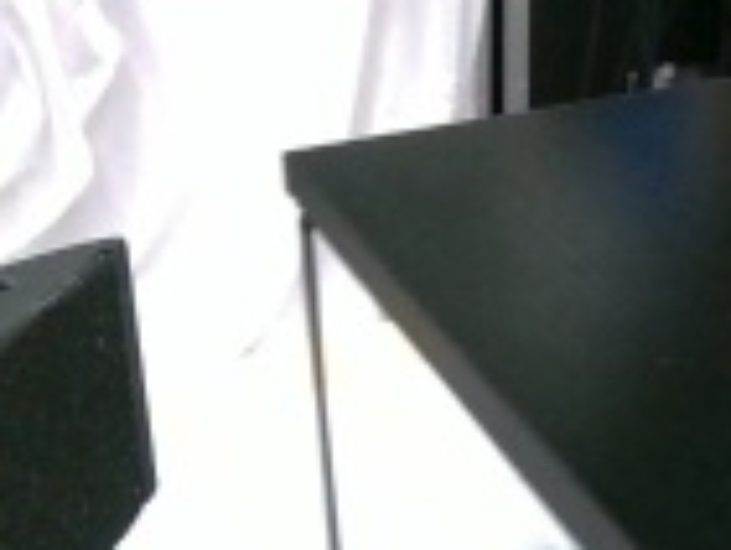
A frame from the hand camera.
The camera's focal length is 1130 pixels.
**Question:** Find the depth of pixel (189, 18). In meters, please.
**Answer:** About 1.861 meters

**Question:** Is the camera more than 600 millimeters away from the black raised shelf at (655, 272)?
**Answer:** No

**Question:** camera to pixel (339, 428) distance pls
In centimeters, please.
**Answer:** About 63.3 centimeters

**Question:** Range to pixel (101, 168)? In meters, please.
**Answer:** About 1.896 meters

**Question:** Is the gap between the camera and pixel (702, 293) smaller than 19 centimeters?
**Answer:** No

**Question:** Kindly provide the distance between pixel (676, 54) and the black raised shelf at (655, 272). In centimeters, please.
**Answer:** About 198.2 centimeters

